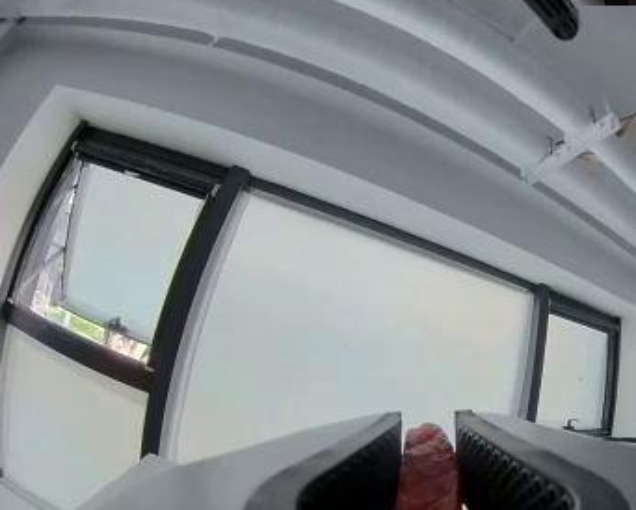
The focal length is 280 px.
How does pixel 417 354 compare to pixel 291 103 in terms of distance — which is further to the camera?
pixel 417 354

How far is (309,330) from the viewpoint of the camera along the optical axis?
3.818 feet

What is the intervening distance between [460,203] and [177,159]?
3.901ft

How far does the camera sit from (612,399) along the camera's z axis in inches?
40.68

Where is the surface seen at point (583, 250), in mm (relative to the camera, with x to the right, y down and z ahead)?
(1310, -49, 997)

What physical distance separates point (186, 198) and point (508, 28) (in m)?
1.875

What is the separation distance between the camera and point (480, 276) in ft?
4.141

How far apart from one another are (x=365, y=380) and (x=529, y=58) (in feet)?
4.245

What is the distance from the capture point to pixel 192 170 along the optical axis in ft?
4.017

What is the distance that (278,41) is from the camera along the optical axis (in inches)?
30.96

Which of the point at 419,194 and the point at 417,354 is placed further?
the point at 417,354

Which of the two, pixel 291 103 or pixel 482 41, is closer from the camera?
pixel 482 41

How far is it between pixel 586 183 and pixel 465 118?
1.873 ft

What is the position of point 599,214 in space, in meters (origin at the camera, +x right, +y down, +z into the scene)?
(1.163, -0.207, 0.792)

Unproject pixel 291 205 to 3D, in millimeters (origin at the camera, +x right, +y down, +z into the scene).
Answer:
(-118, -210, 1260)

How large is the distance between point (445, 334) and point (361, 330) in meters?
0.411

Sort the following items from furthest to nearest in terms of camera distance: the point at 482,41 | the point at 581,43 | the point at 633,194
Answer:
1. the point at 581,43
2. the point at 633,194
3. the point at 482,41

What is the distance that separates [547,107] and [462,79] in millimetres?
277

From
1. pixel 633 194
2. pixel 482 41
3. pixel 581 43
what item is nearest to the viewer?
pixel 482 41

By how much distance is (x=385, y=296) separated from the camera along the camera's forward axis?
1.222 meters

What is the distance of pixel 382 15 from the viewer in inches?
23.72

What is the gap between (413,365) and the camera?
45.30 inches

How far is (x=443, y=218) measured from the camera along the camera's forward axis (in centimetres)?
100.0
